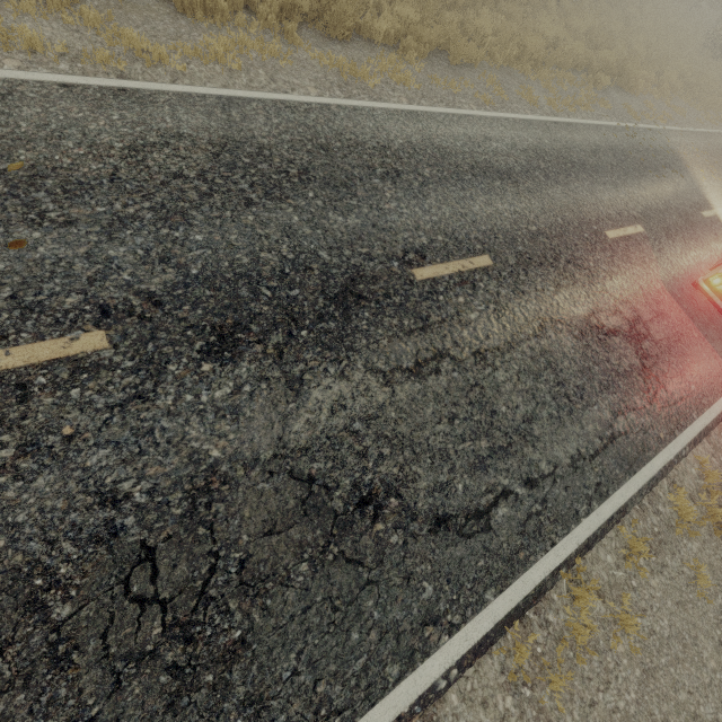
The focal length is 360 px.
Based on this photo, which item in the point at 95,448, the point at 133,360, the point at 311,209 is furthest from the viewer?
the point at 311,209

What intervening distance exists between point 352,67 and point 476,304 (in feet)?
17.6

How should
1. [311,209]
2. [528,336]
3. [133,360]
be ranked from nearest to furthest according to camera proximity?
1. [133,360]
2. [311,209]
3. [528,336]

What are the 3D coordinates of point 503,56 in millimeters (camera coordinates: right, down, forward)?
(3830, -8159, 9688)

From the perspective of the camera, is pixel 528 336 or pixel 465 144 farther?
pixel 465 144

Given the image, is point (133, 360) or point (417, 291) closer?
point (133, 360)

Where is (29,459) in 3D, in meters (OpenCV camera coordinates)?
(-2.39, 0.71, 2.60)

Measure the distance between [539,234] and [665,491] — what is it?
14.4ft

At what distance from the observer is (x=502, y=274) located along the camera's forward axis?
17.9 ft

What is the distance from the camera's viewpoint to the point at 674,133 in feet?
40.0

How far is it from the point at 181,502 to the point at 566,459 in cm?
428

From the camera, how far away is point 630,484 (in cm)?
472

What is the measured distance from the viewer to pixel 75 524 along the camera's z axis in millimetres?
2549

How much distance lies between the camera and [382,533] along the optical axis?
3305mm

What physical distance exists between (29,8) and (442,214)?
611 centimetres

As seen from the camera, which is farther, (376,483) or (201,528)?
(376,483)

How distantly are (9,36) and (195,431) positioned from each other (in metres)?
5.61

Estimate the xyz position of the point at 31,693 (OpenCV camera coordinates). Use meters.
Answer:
(-1.99, 2.00, 2.18)

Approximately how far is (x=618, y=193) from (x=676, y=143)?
6.37 m

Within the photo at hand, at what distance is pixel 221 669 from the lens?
2537 millimetres

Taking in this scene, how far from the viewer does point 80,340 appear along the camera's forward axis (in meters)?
3.04

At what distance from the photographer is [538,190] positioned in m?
7.00

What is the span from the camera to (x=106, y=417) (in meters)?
2.88
